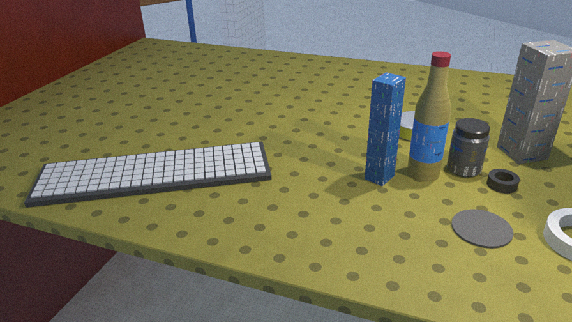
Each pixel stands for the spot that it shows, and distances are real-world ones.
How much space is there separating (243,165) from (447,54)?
0.410 metres

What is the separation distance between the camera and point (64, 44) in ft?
4.421

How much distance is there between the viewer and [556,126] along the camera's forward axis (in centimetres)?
88.0

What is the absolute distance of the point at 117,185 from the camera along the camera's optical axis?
0.847m

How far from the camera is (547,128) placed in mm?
878

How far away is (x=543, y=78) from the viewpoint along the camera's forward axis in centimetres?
81.8

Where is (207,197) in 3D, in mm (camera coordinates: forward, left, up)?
(838, 139, -65)

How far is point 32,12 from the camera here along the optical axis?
1231mm

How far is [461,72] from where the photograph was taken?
1.324 m

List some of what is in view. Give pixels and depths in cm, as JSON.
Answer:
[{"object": "coaster", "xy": [482, 229], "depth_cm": 74.3}, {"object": "jar", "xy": [468, 147], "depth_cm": 83.7}, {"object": "keyboard", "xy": [149, 174], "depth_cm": 87.7}]

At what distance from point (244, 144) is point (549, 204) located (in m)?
0.567

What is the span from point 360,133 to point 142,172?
46.2 centimetres

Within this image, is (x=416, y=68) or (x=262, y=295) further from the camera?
(x=262, y=295)

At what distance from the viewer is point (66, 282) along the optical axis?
151.5cm

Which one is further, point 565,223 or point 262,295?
point 262,295

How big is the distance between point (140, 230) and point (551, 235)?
2.091 feet

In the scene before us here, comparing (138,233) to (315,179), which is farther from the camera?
(315,179)

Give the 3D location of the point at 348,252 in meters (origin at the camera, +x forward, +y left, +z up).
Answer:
(0.710, -0.095, -0.137)
